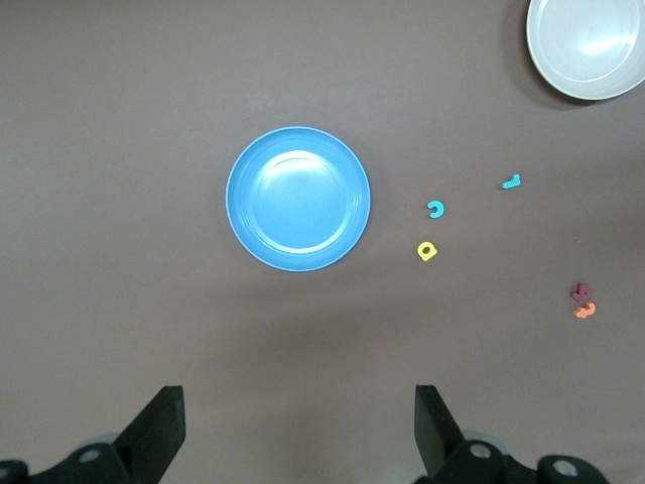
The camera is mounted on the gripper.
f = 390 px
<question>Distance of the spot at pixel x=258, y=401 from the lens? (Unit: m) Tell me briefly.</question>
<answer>The camera sees the spot at pixel x=258, y=401 at a depth of 0.606m.</answer>
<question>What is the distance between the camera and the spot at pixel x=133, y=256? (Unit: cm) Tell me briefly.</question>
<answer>The z-distance from the camera to the spot at pixel x=133, y=256 is 56.1cm.</answer>
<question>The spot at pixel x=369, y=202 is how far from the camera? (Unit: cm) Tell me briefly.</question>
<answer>Looking through the camera, the spot at pixel x=369, y=202 is about 53.5cm away.</answer>
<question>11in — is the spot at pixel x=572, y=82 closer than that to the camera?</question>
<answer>no</answer>
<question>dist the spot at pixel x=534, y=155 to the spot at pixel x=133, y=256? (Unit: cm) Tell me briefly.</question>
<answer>The distance from the spot at pixel x=534, y=155 to the spot at pixel x=133, y=256 is 59.6cm.</answer>
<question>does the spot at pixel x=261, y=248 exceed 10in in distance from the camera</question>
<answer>yes</answer>
